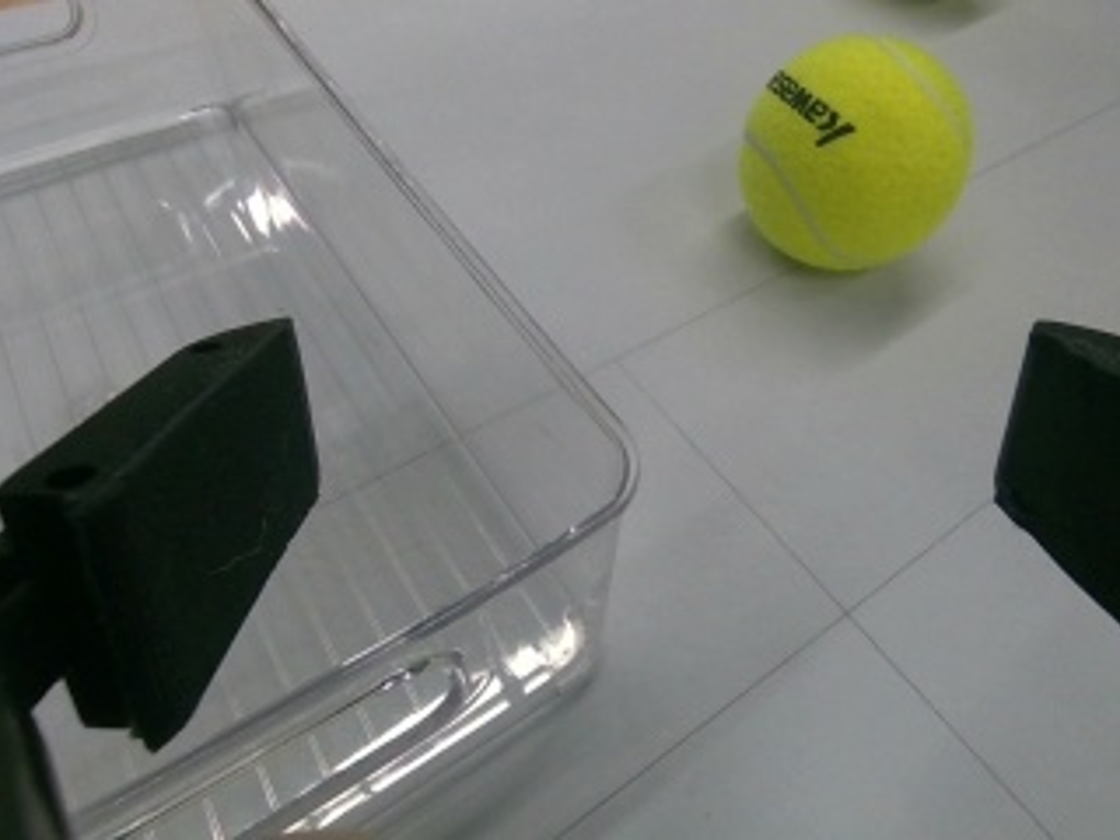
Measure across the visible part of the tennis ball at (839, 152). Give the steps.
True span ≈ 6.2 cm
Edge pixels: (743, 152), (971, 152)
Apparent span = 971 − 743 = 228 px
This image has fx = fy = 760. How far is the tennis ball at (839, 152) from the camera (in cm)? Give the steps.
Depth = focal length × true span / apparent span = 760 × 6.2 / 228 = 20.7 cm
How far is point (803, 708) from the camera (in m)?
0.161
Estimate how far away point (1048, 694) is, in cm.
16.7
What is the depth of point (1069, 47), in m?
0.344
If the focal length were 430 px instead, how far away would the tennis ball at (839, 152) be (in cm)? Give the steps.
Depth = focal length × true span / apparent span = 430 × 6.2 / 228 = 11.7 cm
